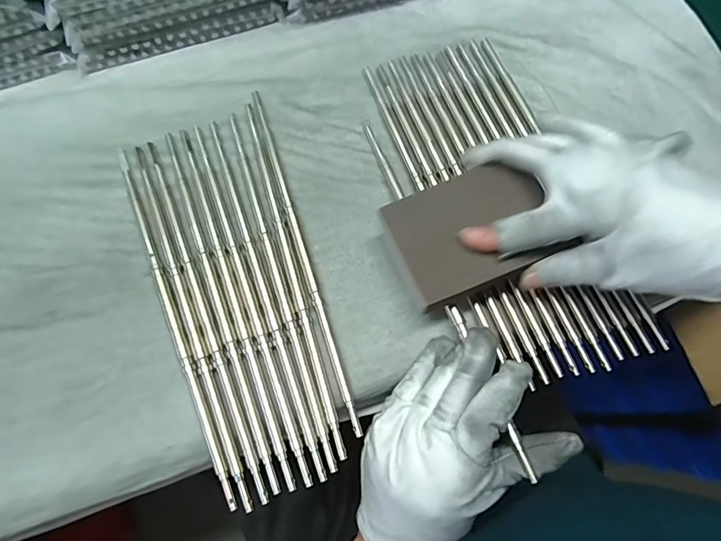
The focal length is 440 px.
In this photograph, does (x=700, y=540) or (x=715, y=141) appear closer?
(x=700, y=540)

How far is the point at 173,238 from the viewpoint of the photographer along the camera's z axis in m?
0.307

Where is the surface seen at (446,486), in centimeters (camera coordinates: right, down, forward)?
(4.4, 11.1, 23.0)

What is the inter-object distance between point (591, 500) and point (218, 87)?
0.366m

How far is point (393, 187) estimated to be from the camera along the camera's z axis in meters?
0.319

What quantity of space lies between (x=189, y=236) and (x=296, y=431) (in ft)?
0.498

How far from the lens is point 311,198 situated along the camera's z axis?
324 millimetres

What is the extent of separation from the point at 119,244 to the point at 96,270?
2.3cm

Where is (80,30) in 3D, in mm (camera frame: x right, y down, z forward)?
(-213, -182, 329)

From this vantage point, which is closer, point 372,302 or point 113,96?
point 372,302

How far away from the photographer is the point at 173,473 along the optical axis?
26.9 cm

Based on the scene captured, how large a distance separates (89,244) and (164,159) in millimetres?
81

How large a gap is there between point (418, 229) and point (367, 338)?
8.0 centimetres

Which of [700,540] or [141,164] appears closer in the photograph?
[700,540]

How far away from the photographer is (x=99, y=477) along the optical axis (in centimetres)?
26.2

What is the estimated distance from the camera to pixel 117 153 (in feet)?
1.078

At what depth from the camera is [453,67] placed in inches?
14.11

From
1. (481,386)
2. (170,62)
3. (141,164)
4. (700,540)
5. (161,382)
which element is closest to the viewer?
(700,540)

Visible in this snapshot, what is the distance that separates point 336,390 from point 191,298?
0.114 m

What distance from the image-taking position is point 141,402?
0.275 m

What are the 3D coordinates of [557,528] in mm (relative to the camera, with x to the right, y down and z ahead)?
(92, 120, 211)

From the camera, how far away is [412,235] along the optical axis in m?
0.267

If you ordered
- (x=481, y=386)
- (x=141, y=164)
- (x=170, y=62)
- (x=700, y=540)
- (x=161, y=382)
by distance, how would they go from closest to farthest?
(x=700, y=540), (x=481, y=386), (x=161, y=382), (x=141, y=164), (x=170, y=62)
